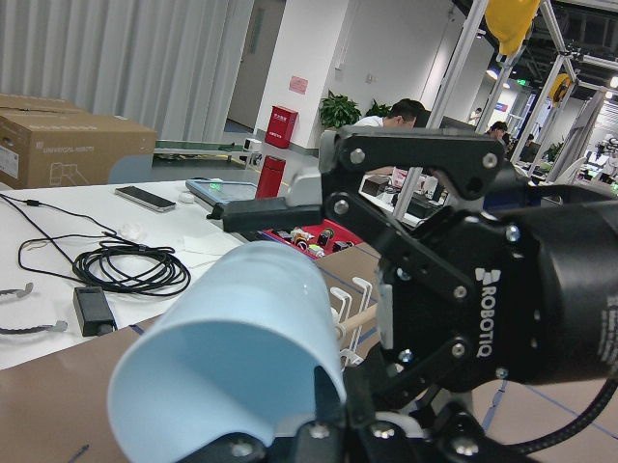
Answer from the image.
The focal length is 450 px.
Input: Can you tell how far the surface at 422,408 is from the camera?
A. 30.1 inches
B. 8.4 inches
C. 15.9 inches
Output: B
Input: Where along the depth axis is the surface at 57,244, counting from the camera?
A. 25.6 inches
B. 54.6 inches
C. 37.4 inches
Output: C
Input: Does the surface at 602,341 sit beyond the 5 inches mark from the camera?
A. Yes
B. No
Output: A
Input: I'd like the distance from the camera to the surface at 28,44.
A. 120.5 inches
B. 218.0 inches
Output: A
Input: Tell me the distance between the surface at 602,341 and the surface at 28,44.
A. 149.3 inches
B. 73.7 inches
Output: A
